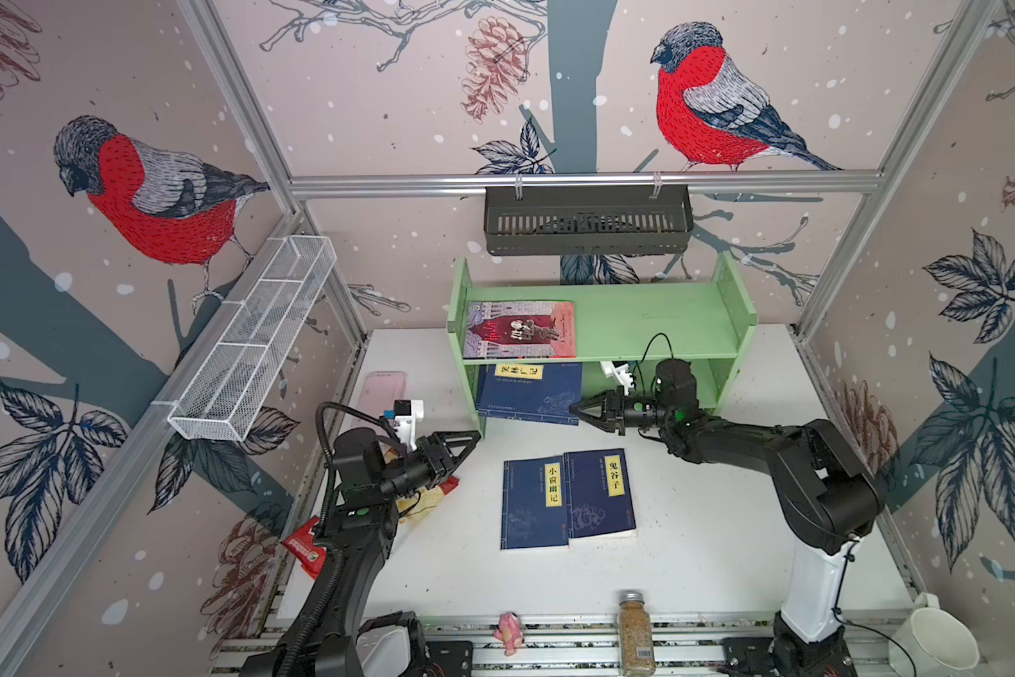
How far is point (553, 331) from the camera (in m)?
0.839
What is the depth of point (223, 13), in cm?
73.8
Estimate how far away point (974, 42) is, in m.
0.748
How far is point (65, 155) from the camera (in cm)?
54.7
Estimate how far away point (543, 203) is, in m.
0.942
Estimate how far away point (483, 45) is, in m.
0.793
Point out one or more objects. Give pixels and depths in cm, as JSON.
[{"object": "pink Hamlet book", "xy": [494, 329], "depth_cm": 84.1}, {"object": "spice jar", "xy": [635, 637], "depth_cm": 72.7}, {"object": "pink small toy", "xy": [510, 632], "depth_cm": 75.9}, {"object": "black hanging basket", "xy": [538, 224], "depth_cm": 107.2}, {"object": "white cup", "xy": [925, 650], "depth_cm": 66.1}, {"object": "white wire mesh basket", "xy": [219, 401], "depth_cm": 70.6}]
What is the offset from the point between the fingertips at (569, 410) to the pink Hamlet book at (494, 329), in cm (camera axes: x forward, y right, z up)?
-2.1, -13.6, 14.9
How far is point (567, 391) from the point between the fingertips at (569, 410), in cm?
3.9
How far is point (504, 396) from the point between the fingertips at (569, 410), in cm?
12.6
